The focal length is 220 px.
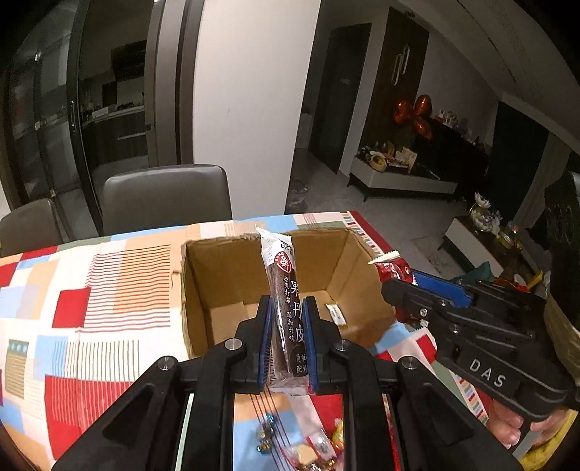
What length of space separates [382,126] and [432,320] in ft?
8.519

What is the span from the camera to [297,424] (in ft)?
0.750

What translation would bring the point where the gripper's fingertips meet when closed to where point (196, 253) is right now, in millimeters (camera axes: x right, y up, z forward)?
(-111, 26, 127)

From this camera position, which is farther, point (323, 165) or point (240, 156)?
point (323, 165)

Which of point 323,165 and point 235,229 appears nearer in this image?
point 235,229

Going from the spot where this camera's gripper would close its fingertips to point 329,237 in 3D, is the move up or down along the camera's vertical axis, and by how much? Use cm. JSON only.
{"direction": "up", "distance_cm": 4.7}

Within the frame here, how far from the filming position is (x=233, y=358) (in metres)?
0.071

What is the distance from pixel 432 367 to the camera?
300mm

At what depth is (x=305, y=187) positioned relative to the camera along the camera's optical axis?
1.711 m

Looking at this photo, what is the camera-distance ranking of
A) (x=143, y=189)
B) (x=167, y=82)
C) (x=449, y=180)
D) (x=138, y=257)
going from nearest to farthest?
(x=138, y=257) → (x=143, y=189) → (x=167, y=82) → (x=449, y=180)

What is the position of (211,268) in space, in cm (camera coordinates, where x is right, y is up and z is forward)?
(-10.0, -2.9, 28.1)

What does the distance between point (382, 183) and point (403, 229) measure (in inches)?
21.23

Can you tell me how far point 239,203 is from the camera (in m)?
1.377

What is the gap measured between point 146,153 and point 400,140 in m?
3.266

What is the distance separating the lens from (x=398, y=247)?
5.765 feet

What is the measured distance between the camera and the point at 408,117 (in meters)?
1.894

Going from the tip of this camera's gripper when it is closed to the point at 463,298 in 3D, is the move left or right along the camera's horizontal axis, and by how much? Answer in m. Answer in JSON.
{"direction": "right", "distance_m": 0.123}

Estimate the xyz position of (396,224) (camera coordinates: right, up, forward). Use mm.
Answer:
(1094, 218, 2040)

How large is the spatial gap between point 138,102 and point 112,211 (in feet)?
10.002

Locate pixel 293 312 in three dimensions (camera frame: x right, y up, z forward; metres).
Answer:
(0.003, -0.034, 0.112)

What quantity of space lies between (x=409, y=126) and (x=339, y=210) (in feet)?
4.633

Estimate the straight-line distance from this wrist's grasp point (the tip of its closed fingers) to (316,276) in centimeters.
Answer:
23.9

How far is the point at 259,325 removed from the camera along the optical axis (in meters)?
0.092

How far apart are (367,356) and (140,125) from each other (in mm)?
3266

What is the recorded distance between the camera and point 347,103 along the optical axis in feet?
7.332

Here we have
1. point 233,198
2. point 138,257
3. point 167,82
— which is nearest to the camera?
point 138,257

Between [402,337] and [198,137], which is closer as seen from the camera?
[402,337]
